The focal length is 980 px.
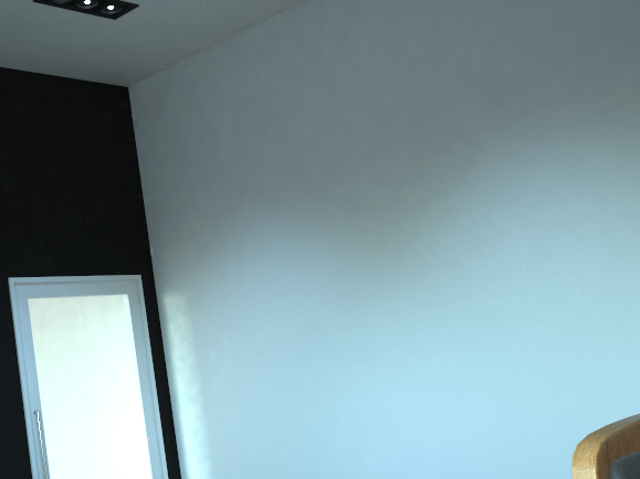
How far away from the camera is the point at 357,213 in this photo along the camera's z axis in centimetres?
647

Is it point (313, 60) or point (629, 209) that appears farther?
point (313, 60)

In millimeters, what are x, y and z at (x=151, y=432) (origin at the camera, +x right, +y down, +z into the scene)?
(-1292, 1483, 7399)

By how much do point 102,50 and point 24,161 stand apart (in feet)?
3.21

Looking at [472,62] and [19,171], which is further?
[19,171]

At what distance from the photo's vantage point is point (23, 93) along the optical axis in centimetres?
714

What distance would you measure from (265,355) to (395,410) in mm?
1153

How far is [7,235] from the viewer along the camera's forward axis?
677cm

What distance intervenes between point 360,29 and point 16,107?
257cm

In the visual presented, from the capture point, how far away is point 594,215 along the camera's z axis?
5.46 metres

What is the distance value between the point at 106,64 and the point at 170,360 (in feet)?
7.61

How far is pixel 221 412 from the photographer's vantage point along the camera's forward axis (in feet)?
23.8

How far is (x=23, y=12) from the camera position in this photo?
618 centimetres

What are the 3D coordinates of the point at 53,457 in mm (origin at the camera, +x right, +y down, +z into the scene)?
(-1872, 1533, 6706)

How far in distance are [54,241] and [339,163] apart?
86.3 inches

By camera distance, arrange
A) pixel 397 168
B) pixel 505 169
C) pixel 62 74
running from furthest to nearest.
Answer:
pixel 62 74, pixel 397 168, pixel 505 169

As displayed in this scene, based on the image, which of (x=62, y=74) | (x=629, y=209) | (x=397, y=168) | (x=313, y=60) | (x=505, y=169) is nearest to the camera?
(x=629, y=209)

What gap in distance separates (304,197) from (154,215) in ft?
5.12

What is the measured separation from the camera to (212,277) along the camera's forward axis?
7321 millimetres

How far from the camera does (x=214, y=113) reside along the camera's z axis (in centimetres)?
732

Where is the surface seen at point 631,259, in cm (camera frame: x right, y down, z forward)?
(165, 11, 532)

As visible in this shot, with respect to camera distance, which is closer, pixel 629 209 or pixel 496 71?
pixel 629 209

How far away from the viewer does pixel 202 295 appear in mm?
7388
